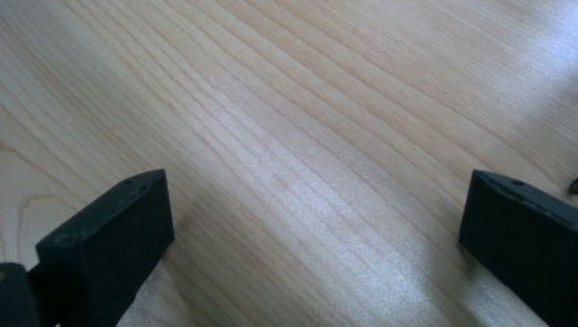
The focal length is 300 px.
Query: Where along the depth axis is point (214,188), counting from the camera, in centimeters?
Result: 10.4 cm
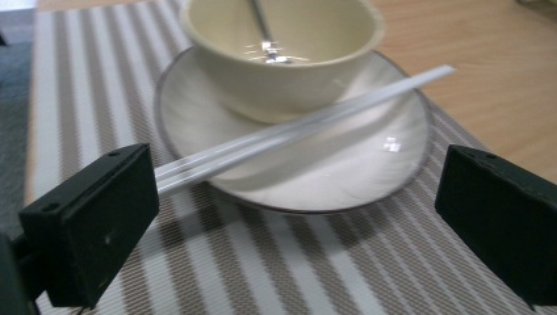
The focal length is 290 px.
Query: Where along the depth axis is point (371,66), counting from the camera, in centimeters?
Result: 23.5 cm
